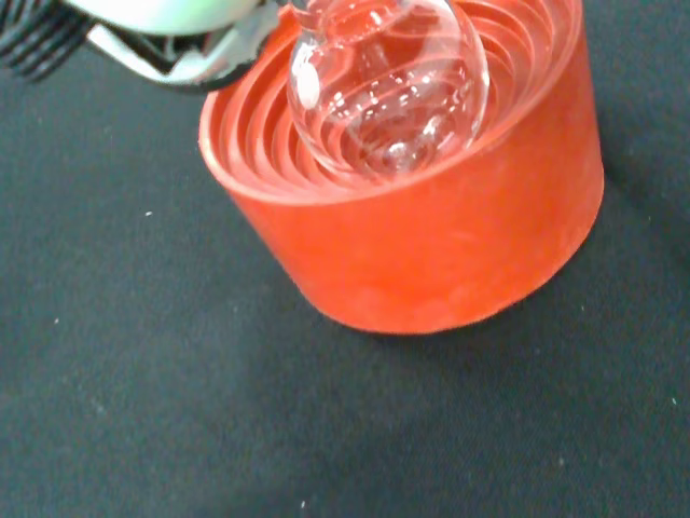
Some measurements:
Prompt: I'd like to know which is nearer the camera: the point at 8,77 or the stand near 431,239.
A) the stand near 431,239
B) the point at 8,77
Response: A)

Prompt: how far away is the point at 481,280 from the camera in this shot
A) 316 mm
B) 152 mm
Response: B)

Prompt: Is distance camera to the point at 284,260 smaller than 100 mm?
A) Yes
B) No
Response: B)

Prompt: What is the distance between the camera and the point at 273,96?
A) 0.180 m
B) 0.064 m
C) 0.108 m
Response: A)

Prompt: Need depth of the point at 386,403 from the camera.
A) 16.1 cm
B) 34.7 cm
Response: A)

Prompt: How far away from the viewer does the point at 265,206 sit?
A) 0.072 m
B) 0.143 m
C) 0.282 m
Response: B)

